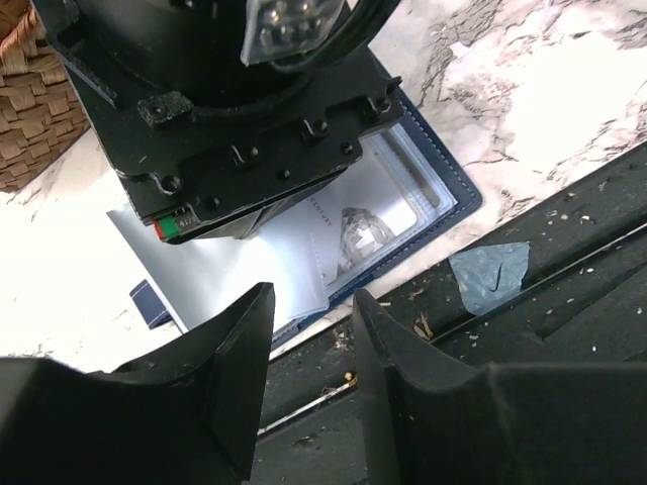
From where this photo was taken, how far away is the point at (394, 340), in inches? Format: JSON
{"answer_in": 3.7}
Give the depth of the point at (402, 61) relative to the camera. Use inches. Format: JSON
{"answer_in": 6.8}
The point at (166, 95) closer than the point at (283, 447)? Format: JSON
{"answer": true}
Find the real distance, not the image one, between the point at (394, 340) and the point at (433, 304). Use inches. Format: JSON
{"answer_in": 4.1}
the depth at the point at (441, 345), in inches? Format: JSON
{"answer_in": 7.0}
